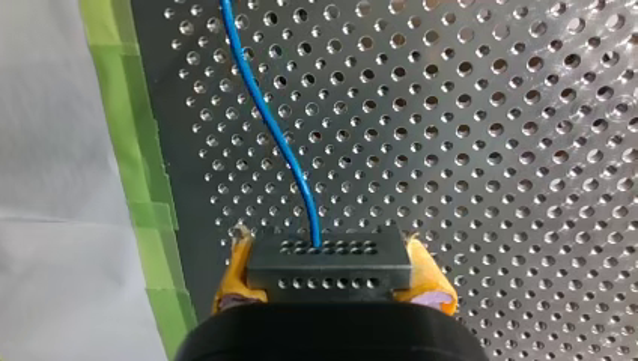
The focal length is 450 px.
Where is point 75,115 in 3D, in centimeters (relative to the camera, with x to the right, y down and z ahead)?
(-19.6, -6.2, 36.3)

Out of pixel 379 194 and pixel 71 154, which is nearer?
pixel 379 194

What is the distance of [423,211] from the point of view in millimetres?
329

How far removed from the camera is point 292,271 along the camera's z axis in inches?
4.71

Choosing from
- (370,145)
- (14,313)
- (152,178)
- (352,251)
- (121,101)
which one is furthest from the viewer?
(14,313)

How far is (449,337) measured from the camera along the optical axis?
8.3cm

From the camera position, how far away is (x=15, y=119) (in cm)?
38.7

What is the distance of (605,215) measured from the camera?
0.303 metres

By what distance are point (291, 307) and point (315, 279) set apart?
0.111ft

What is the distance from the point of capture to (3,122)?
39.3cm

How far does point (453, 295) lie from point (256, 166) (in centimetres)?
24.1

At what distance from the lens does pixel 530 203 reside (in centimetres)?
31.0

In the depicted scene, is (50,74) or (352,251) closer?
(352,251)

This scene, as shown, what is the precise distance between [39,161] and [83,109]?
8.2cm

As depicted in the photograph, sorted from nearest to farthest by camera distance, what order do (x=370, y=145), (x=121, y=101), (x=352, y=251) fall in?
1. (x=352, y=251)
2. (x=370, y=145)
3. (x=121, y=101)

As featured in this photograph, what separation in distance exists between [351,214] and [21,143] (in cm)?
29.5

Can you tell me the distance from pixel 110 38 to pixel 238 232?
0.172m

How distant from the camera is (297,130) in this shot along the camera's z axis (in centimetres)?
32.3

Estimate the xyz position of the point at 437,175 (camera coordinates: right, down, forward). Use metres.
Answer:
(0.081, -0.012, 0.315)

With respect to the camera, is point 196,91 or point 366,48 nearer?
point 366,48

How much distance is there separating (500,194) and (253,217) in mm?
186

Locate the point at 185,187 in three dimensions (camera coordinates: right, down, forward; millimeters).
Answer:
(-109, -5, 365)

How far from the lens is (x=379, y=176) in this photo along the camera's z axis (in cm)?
32.5
